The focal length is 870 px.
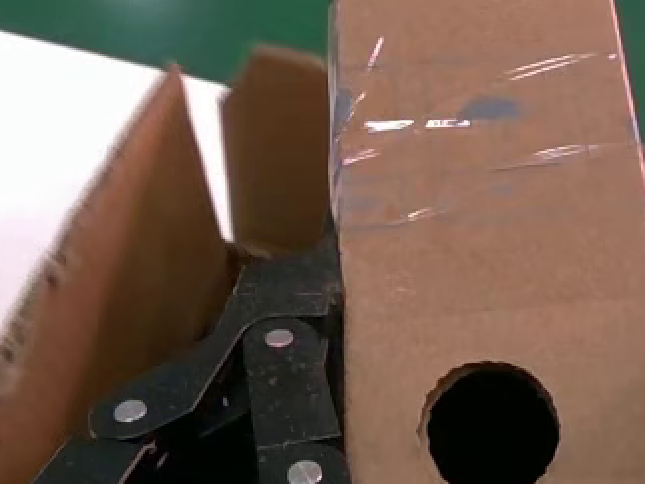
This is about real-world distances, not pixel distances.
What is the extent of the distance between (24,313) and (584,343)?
0.239m

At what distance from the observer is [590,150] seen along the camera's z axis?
0.440 ft

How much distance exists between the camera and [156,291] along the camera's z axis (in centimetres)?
42.6

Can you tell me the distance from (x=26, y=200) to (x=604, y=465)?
0.505 metres

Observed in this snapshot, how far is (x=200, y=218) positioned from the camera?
1.520 ft

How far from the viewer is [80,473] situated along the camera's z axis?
99 mm

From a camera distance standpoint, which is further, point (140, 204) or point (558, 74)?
point (140, 204)

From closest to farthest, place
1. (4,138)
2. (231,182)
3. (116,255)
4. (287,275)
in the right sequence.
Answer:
(287,275) < (116,255) < (231,182) < (4,138)

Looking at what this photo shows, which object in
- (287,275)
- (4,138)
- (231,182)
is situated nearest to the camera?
(287,275)

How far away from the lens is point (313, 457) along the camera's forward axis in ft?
0.316

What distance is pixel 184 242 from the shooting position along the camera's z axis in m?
0.450

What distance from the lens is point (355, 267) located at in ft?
0.432

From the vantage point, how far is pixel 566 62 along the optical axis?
0.460 ft

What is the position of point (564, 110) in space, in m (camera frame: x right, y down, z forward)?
(0.039, -0.021, 0.137)

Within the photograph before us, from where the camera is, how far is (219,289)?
520 millimetres

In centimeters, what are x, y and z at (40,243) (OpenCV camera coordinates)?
(-16.8, 0.1, 55.3)

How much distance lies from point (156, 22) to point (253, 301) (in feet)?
1.810

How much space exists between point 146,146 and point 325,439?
29.4 centimetres

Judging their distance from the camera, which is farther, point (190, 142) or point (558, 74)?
point (190, 142)

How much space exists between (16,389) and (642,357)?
0.804ft

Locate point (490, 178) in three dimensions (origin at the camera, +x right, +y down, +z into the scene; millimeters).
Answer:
(27, -10, 134)

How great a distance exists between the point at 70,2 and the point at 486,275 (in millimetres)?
590
